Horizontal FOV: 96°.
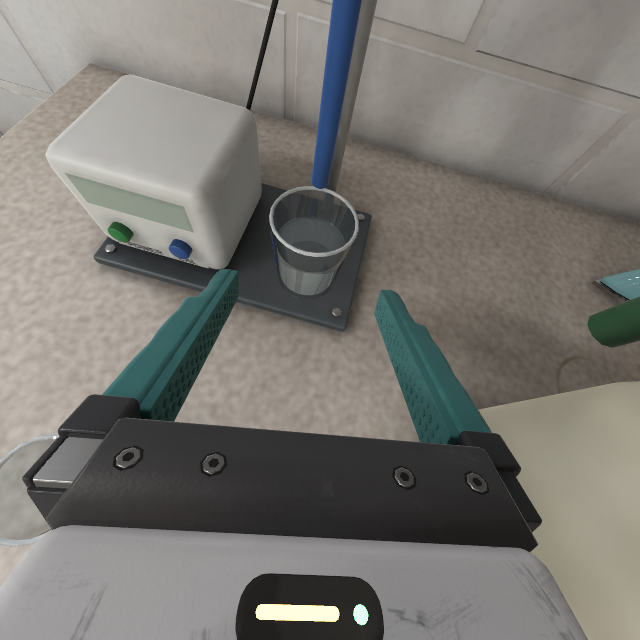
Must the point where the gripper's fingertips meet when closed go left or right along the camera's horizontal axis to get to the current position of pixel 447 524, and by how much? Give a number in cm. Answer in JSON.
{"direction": "right", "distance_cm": 2.9}

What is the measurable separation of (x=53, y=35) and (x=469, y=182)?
62.0 centimetres

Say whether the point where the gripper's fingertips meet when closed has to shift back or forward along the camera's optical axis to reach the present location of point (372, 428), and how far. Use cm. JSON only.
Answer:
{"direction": "forward", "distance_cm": 9.0}

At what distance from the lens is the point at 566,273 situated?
1.199 ft

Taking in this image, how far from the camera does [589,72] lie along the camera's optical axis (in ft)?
0.992

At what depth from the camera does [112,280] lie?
284 millimetres

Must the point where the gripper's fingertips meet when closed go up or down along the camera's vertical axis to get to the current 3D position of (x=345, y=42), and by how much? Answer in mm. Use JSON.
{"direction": "up", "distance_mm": 106}

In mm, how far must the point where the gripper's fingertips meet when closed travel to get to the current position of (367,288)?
163

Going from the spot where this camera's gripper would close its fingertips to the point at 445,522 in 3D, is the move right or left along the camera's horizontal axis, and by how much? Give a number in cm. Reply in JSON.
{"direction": "right", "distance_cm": 2.8}

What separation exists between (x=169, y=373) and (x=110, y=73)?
55.7cm

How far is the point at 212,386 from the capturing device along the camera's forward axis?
255 millimetres

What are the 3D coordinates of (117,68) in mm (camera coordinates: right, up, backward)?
(-295, 366, -417)

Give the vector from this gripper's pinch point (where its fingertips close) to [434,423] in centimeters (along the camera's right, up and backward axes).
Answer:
(4.2, -4.8, 7.9)

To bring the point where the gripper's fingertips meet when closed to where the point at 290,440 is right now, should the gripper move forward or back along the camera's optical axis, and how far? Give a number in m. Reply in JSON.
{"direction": "back", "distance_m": 0.107}

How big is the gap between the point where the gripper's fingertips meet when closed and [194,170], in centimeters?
13.4

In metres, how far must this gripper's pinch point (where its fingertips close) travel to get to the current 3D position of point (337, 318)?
0.121

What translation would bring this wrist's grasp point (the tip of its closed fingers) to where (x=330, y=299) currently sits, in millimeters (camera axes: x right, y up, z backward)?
(17, 5, -125)

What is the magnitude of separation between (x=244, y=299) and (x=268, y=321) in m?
0.032

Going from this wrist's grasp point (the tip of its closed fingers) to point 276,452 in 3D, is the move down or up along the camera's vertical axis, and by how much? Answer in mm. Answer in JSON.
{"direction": "down", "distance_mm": 42}

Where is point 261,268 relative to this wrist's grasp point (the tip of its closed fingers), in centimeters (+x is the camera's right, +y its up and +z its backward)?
(-5.5, 3.8, -13.0)
